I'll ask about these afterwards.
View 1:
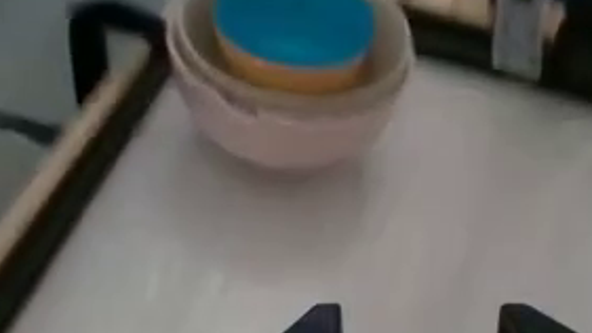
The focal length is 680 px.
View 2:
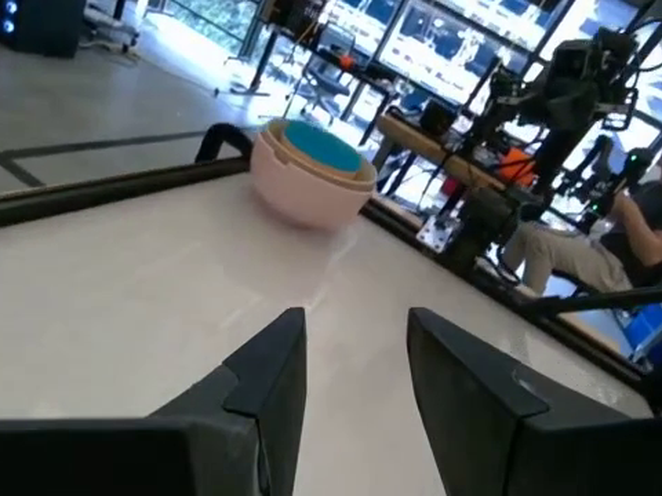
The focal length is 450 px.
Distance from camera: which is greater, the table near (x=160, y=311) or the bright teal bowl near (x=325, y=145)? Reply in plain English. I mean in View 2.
Between the table near (x=160, y=311) and the bright teal bowl near (x=325, y=145), the object deeper in the scene is the bright teal bowl.

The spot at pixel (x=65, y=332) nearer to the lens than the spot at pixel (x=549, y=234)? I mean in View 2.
Yes.

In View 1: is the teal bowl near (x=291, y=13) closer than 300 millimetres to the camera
No.

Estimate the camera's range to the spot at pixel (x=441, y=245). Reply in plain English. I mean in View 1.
Relative to the camera, the spot at pixel (x=441, y=245) sits at a depth of 500 millimetres.

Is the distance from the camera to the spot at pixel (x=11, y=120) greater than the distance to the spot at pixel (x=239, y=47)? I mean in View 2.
No.

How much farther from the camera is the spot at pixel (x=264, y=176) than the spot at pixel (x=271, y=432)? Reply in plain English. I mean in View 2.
Relative to the spot at pixel (x=271, y=432), the spot at pixel (x=264, y=176) is further back by 502 millimetres.

